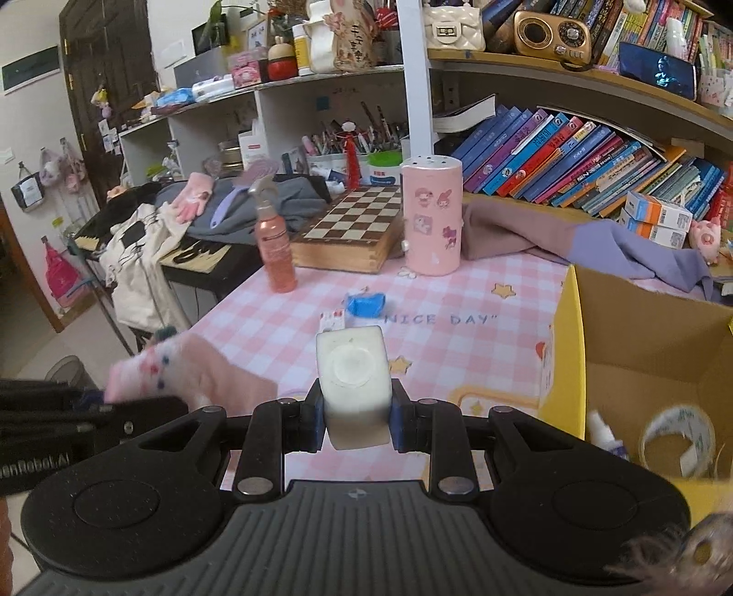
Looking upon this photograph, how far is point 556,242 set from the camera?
48.6cm

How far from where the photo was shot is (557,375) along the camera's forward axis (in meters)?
0.252

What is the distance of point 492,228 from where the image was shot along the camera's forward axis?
1.776 feet

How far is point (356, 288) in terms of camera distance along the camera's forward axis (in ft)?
1.640

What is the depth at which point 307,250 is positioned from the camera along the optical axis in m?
0.537

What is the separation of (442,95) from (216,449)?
0.873 metres

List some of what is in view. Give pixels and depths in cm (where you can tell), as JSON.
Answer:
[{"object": "small bottle", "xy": [604, 435], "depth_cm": 23.0}, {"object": "tape roll", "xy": [677, 440]}, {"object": "white square bottle", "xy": [353, 380], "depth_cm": 12.5}, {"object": "box", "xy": [568, 348], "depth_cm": 23.5}]

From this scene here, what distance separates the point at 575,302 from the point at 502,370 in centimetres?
13.0

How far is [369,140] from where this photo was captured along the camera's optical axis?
2.657ft

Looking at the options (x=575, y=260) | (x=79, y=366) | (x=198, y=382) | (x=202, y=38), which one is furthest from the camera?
(x=79, y=366)

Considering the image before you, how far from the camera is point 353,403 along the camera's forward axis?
0.121 meters

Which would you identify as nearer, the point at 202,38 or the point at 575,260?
the point at 575,260

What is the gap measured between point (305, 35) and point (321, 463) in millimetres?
777

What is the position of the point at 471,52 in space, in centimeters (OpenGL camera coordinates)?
(19.7, 42.6, -43.6)

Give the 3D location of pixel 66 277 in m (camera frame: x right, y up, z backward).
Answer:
(-2.005, 0.195, -1.755)

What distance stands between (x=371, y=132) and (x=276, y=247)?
50.0 cm

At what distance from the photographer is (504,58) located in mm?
416

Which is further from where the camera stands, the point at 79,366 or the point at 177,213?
the point at 79,366
